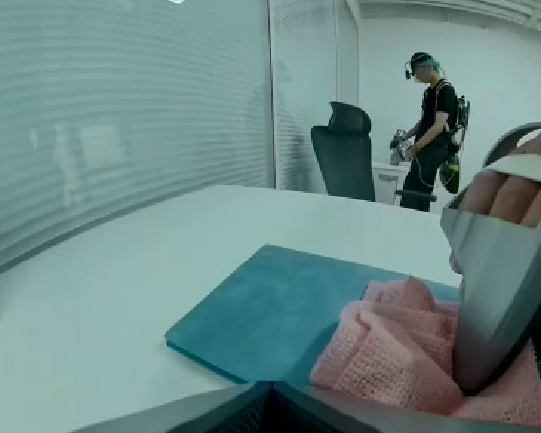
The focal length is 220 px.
Q: Quick one: depth of the point at (208,150)?
A: Maybe 659 mm.
Q: Find the distance between the notebook @ (271,304) and the camera.
A: 162 mm, roughly.
Q: How far away does the point at (323,263) sit from the point where this was shot?
A: The point at (323,263) sits about 221 mm away.
Q: what depth is the cloth @ (403,344) at
A: About 85 mm from the camera.
Q: From the camera, how far is the point at (101,291)?
A: Roughly 189 mm from the viewpoint.
Q: Estimate, in the real 3D scene, the distance from the point at (409,110) to the notebook @ (271,304).
A: Just about 3094 mm.
Q: How much farther than the point at (271,175) is the point at (409,110) from the camera?
A: The gap is 1412 mm.
Q: please estimate depth for the point at (360,104)
A: Roughly 2638 mm.
